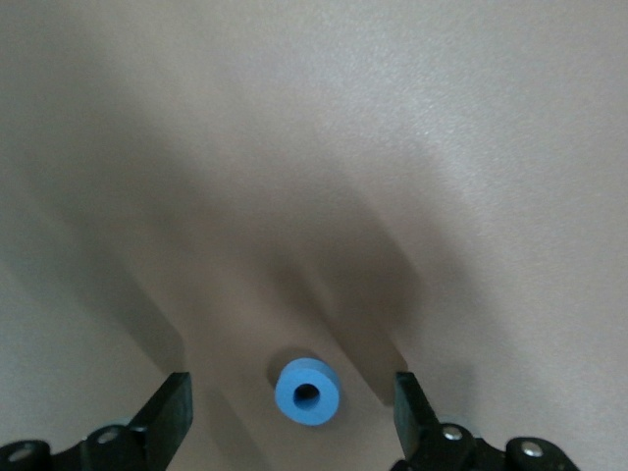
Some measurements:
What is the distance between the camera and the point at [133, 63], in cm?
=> 13.6
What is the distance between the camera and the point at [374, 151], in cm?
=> 13.3
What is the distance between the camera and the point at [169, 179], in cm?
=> 14.3
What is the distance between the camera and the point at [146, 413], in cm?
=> 12.0
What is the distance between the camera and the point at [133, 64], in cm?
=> 13.6
